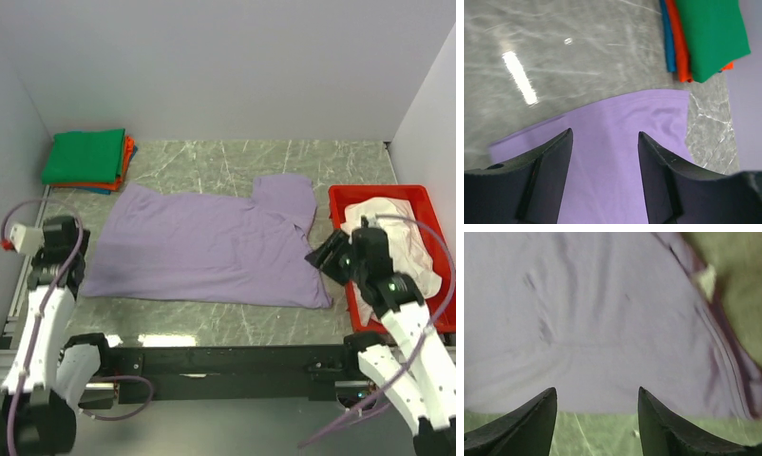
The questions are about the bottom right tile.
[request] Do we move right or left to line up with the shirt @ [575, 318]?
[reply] Hmm, left.
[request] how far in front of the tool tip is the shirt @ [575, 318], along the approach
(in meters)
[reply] It's 0.168 meters.
